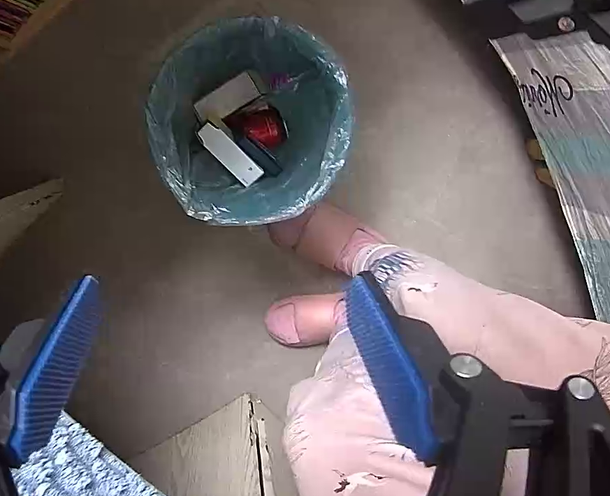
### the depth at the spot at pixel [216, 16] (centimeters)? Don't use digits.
Sixty-eight centimetres.

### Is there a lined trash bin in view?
Yes.

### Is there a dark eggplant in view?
No.

